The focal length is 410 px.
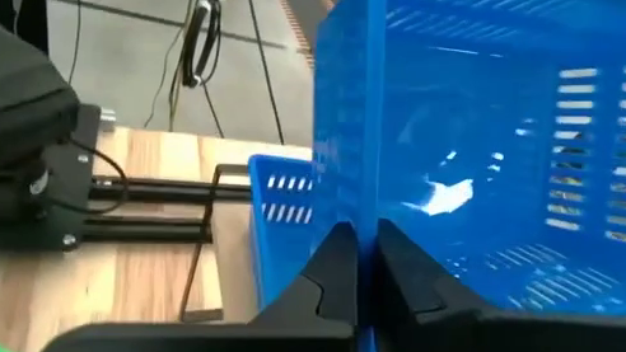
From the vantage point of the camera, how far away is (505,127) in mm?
209

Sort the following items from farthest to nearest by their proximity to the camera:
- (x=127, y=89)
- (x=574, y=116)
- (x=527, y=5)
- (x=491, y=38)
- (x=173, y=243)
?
1. (x=127, y=89)
2. (x=173, y=243)
3. (x=574, y=116)
4. (x=491, y=38)
5. (x=527, y=5)

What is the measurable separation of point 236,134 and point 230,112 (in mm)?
163

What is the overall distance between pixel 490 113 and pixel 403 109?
51 millimetres

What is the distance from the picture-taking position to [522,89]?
0.693 feet

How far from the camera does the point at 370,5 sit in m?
0.094

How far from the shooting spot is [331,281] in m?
0.072

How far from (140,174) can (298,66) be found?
7.316ft

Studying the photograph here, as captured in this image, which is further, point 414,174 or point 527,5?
point 414,174

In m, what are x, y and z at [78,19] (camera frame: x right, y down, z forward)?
(-1.181, -0.786, 2.048)

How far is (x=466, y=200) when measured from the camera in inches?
8.01

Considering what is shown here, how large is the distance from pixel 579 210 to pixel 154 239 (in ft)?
1.238

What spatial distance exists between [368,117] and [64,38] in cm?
223.4

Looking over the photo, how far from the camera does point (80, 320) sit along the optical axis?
0.353 meters

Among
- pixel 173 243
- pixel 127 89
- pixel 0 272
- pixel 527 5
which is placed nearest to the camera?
pixel 527 5

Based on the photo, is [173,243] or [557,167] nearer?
[557,167]

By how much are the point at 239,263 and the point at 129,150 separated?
31.1cm

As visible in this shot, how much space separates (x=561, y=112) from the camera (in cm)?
21.8

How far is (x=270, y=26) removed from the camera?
290.4 cm

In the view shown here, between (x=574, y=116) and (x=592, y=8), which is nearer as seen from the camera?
(x=592, y=8)

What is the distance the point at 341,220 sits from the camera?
4.49 inches

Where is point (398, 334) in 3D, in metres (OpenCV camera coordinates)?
(0.014, 0.026, 0.067)

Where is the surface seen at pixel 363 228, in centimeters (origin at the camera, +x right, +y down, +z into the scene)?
(1.1, 1.2, 9.5)
